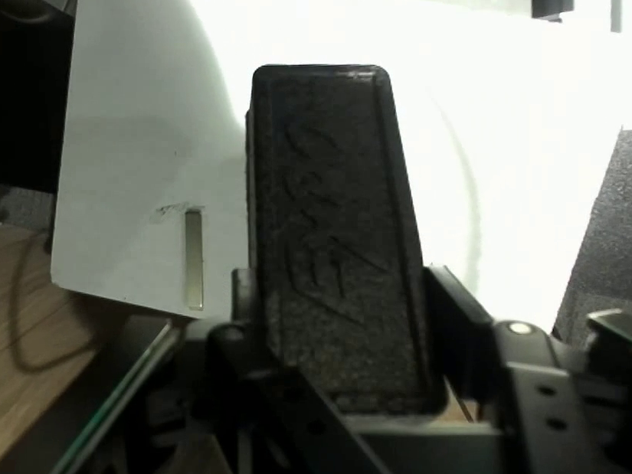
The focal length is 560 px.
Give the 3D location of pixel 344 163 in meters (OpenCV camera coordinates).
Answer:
(0.008, -0.022, 0.174)

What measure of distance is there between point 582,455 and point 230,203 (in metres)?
0.27

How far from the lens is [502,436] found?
9.8 cm

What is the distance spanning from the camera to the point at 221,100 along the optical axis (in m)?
0.33

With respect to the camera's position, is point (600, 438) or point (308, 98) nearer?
point (600, 438)

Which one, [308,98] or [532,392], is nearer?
[532,392]

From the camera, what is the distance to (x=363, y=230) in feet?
0.54

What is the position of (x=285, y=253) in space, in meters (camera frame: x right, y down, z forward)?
(-0.009, 0.005, 0.158)

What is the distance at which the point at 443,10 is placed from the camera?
1.031ft

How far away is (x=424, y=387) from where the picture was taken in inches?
5.78

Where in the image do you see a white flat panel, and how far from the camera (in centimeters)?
(132, 161), 33.7 centimeters

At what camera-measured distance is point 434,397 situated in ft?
0.48

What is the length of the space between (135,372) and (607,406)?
9.5 centimetres

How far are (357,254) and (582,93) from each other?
21.3cm

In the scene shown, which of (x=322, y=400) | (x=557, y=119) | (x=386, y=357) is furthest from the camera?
(x=557, y=119)

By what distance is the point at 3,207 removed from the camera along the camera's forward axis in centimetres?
116.9

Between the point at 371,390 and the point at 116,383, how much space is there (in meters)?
0.07

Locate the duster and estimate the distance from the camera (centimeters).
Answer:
(328, 176), 17.1 centimeters

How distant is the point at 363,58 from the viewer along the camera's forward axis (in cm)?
31.9
